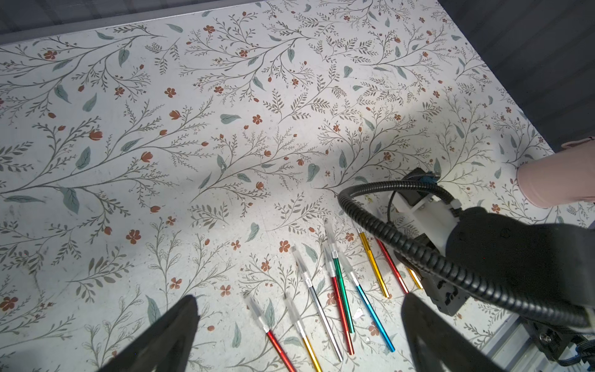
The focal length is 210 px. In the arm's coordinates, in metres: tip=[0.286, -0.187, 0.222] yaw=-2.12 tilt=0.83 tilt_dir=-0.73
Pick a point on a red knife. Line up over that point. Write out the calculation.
Red knife: pixel (280, 346)
Spot straight below the gripper: (267, 278)
Offset right in the image ≈ 0.019 m
Offset up in the image ≈ -0.075 m
Image right, in the arm's axes = (cos(yaw), sin(yaw)) = (cos(-2.12), sin(-2.12)) = (-0.522, -0.853)
Image up, in the arm's axes = (-sin(yaw), cos(yaw)) = (0.853, -0.522)
Move = offset right * image right + offset up * image up = 0.019 * (-0.522, -0.853) + (-0.075) * (0.853, -0.522) = (-0.074, 0.023) m
Target = tip + move = (0.286, -0.187) + (-0.074, 0.023) = (0.212, -0.164) m
Length of the move = sqrt((-0.074)^2 + 0.023^2) = 0.077 m
Lined up before the move (within 0.02 m)? 0.077 >= 0.02, so no
